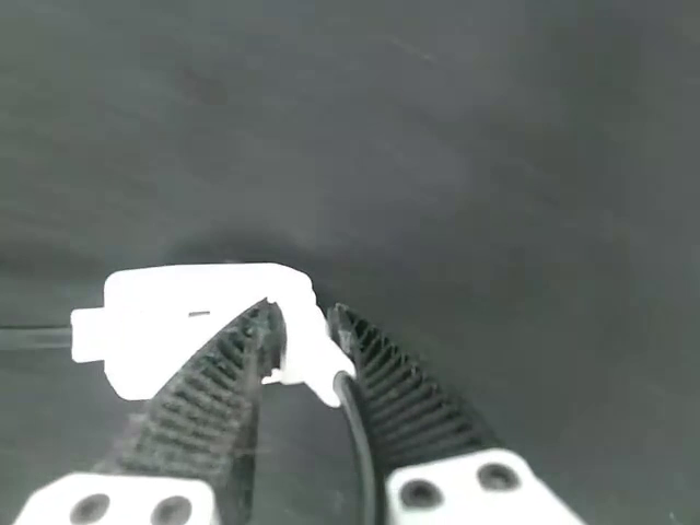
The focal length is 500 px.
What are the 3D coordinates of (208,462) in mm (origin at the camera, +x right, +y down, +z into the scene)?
(-22, 34, 82)

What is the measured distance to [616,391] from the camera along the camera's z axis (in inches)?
6.76

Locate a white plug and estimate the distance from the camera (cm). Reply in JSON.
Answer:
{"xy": [186, 327], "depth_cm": 13.2}

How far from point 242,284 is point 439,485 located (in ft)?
0.255

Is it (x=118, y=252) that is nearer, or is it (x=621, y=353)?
(x=118, y=252)

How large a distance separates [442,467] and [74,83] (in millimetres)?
120

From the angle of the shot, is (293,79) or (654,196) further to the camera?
(654,196)

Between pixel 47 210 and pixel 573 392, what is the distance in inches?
6.63

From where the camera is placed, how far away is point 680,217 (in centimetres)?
16.4

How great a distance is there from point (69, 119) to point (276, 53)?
0.054m

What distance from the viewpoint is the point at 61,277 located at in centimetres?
13.0

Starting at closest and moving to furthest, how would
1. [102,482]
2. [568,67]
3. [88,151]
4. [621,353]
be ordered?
[102,482]
[88,151]
[568,67]
[621,353]

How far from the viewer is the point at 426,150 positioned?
0.143 metres

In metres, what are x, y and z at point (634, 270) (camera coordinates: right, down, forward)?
(0.096, 0.005, 0.164)

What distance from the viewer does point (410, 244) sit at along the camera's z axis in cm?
14.7

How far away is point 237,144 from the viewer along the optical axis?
133 mm

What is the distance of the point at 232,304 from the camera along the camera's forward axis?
0.443ft

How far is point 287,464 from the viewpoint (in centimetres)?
15.2
